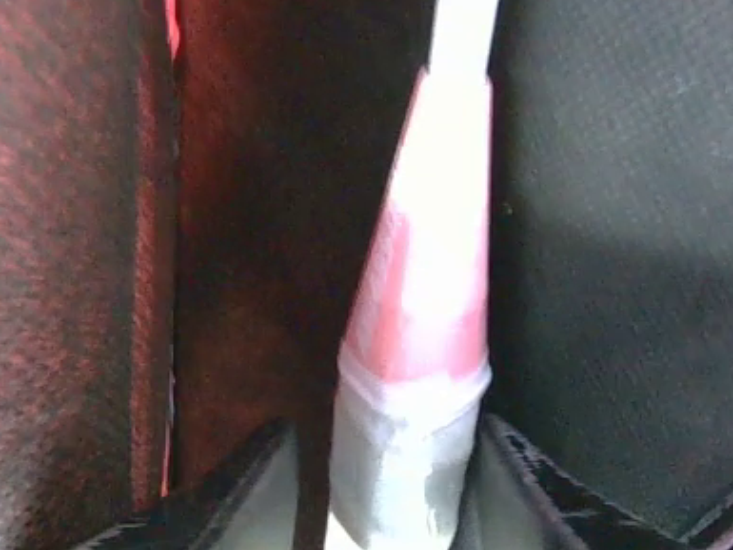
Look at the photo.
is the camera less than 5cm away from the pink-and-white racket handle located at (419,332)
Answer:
No
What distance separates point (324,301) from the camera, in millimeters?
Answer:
149
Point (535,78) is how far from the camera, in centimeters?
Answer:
12.1
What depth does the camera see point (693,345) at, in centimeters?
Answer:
11.3
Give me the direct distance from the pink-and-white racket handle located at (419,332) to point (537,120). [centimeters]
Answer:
4.0
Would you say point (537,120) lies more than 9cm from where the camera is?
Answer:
Yes
